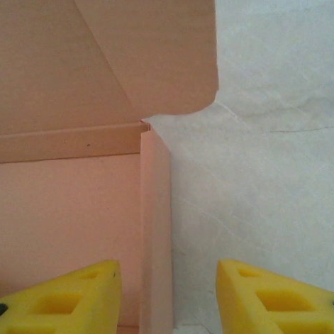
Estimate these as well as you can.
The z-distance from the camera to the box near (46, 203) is 0.176m.
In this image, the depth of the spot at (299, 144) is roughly 0.154m.
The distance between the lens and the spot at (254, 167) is 0.156m.
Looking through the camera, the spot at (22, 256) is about 0.173m away.
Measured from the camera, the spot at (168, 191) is 0.153m away.
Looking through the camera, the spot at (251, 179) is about 0.155m away.
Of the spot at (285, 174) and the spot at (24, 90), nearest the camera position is the spot at (24, 90).
